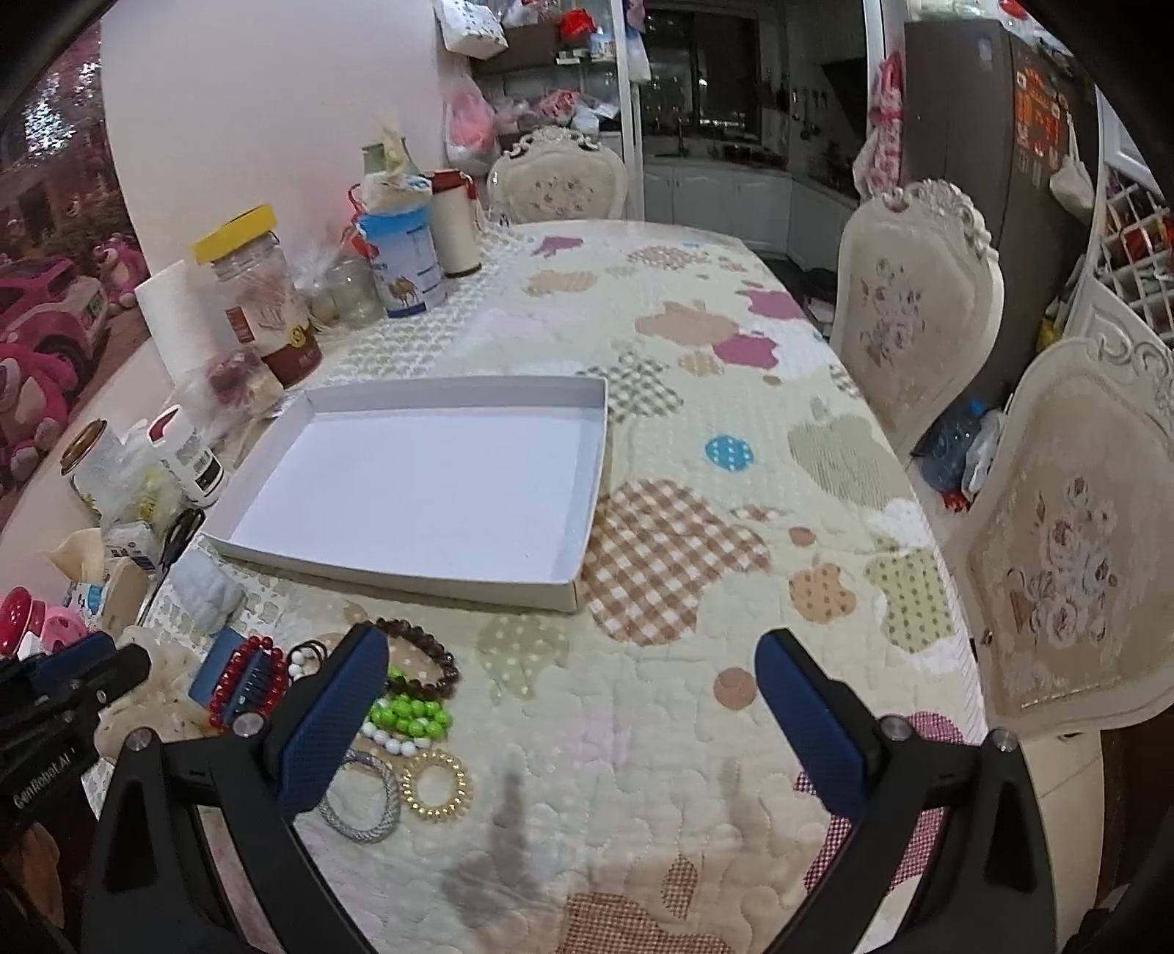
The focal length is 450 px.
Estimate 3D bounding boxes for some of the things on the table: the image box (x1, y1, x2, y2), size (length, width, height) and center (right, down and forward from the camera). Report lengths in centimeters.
1. white cardboard box lid: [204, 376, 607, 612], [34.7, 22.3, 3.3], [-16.6, -0.9, 34.4] cm

